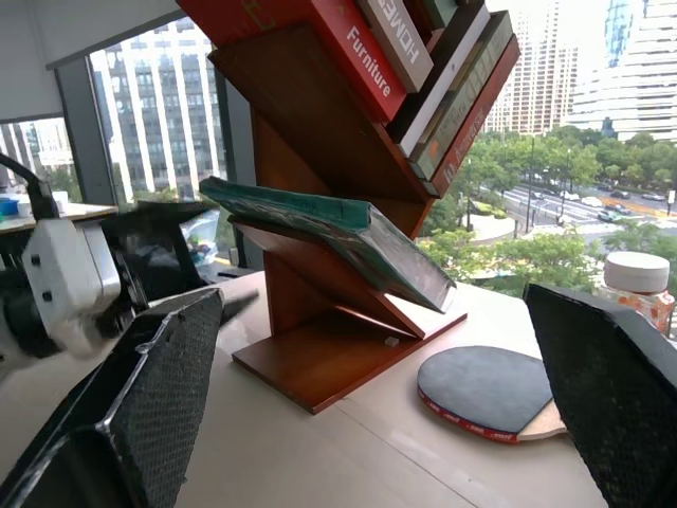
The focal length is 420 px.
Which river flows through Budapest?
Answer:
The Danube flows through Budapest.
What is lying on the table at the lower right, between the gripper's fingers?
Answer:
It is a table tennis paddle with a dark face.
is the wooden bookshelf at (316, 308) nearer to camera compared to the book at (339, 228)
Yes or no?
Answer:
no
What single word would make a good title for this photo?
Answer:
Bookshelf
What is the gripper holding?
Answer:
Nothing; it's empty
